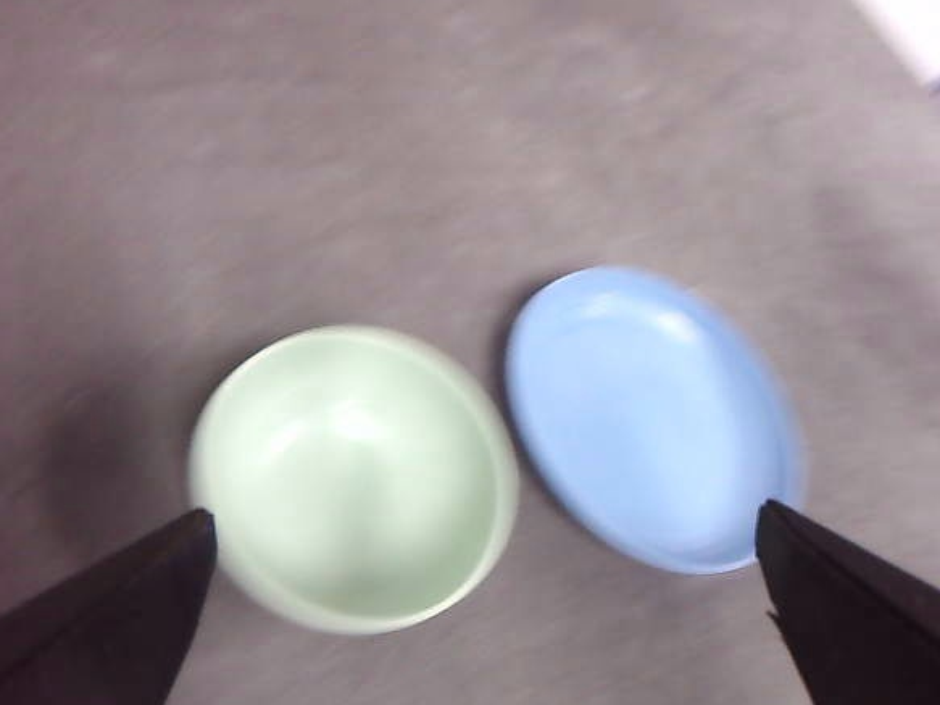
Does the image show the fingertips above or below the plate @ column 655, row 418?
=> The fingertips appear below the plate @ column 655, row 418 in the image.
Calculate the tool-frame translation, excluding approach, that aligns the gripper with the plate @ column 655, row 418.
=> To line the gripper up with the plate @ column 655, row 418 in its own frame, it should move 104 mm to the right and 133 mm down.
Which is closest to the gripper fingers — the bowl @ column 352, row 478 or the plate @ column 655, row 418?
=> Checking the bowl against the plate, the one nearer my gripper is the bowl.
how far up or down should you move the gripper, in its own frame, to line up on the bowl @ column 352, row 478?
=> The up/down move of the end effector in its own frame that lines it up with the bowl @ column 352, row 478 is 118 mm down.
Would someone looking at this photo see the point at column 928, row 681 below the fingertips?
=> Yes.
